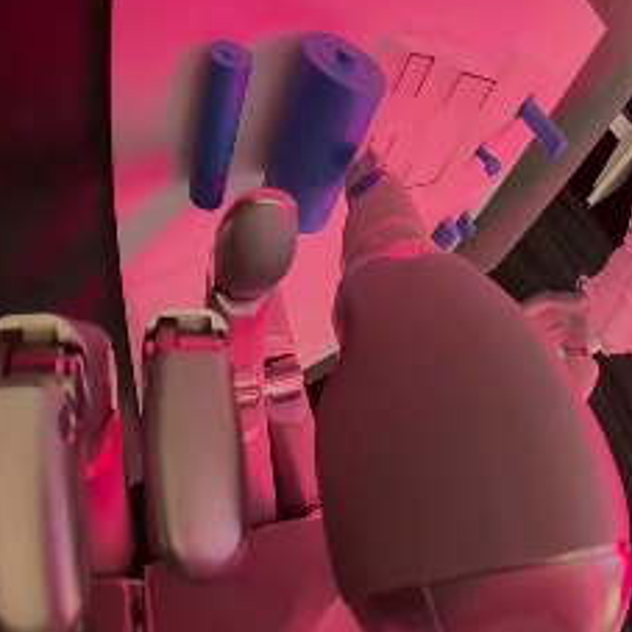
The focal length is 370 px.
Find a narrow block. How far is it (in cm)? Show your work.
Location: (218, 123)
Opposite edges: (208, 210), (229, 42)
Size in pixels = sqrt((229 - 208)**2 + (210 - 42)**2) = 169 px
Real size ~ 5.0 cm
Depth = focal length * real size / size in pixels = 370 * 5.0 / 169 = 10.9 cm
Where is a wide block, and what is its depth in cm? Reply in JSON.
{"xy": [329, 118], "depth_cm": 11.9}
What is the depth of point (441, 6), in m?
0.148
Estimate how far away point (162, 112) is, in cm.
11.0
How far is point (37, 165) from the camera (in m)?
0.094
